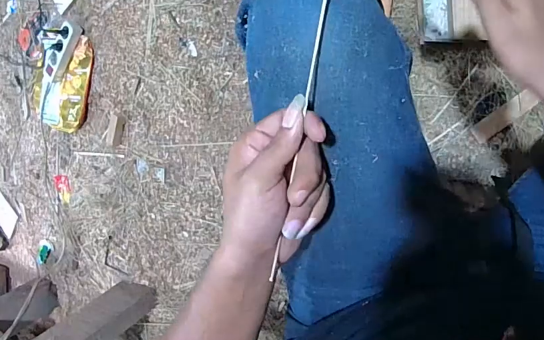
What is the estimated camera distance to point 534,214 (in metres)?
0.414

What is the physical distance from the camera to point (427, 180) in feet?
1.328

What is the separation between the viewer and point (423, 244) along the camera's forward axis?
0.393m

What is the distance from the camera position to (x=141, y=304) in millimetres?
938

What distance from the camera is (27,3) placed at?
1045mm

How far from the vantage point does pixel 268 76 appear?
0.327 m

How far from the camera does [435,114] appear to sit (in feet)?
2.415

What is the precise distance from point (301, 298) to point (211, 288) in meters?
0.162

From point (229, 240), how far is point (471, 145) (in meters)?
0.594

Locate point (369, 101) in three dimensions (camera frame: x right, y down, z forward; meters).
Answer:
(0.077, -0.054, 0.318)

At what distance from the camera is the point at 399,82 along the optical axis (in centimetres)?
33.3

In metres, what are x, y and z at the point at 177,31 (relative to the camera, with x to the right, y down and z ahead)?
(-0.218, -0.314, 0.890)

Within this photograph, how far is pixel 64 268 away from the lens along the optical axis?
1190 millimetres

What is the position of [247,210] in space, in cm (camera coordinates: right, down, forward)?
(-1.8, 2.9, 29.1)
